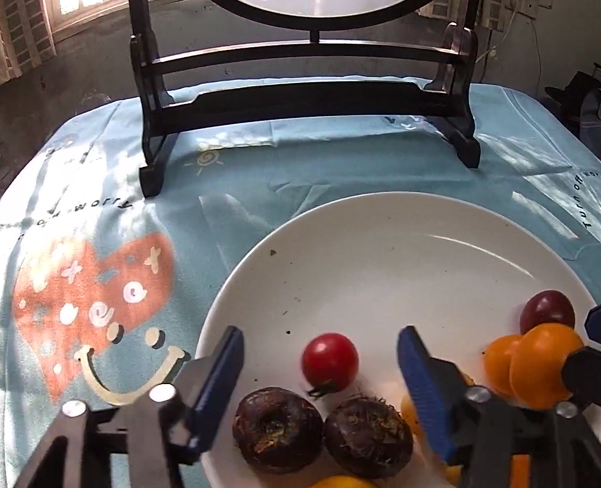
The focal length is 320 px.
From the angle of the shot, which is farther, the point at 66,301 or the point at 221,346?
the point at 66,301

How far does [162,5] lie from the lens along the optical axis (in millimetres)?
643

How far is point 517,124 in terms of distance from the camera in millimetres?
381

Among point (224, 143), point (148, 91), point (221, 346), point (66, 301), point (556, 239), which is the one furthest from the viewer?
point (224, 143)

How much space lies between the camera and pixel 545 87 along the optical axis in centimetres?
86.8

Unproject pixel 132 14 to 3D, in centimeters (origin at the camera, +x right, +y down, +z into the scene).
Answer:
(-16.2, -21.5, 21.2)

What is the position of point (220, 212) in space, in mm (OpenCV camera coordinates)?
(-64, -25, 248)

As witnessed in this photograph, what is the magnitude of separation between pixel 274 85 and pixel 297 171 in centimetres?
10.3

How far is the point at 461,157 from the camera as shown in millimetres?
325

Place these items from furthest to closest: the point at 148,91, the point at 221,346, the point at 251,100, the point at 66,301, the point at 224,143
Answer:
the point at 224,143
the point at 251,100
the point at 148,91
the point at 66,301
the point at 221,346

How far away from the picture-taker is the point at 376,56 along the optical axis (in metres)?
0.285

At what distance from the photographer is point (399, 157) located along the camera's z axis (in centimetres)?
30.9

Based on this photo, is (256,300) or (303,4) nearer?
(256,300)

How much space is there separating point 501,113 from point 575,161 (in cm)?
14.8

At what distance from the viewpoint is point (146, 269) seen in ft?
0.706

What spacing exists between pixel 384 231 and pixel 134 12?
30.2 centimetres

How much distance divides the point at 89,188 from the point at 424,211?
32.8cm

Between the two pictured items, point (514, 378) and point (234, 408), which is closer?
point (514, 378)

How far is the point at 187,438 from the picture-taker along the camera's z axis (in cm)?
6.3

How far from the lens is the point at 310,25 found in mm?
259

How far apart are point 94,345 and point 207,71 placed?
0.874 m

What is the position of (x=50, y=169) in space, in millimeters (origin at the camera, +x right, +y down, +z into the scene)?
(-330, -99, 316)

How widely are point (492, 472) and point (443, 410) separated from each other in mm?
26
